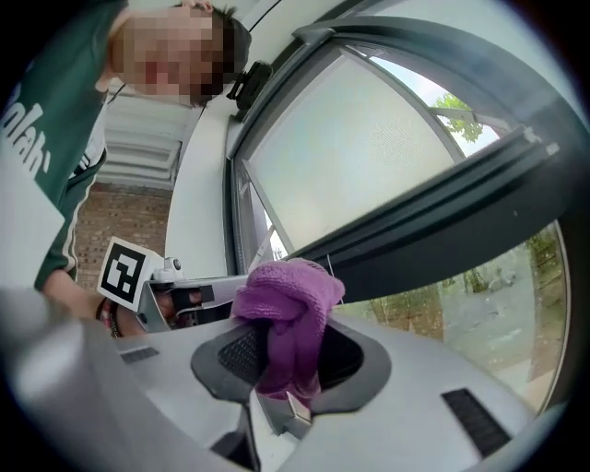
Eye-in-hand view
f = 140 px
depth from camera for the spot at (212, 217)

Roughly 57.1cm.

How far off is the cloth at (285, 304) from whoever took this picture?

Close to 7.5cm.

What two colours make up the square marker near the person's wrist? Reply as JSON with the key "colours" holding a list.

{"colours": ["black", "white"]}

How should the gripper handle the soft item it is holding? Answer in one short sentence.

Keep a firm grip on the bunched fabric so it doesn't slip out, and keep its loose parts from snagging.

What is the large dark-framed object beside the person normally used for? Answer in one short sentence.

It is a window, normally used to let in light and air.

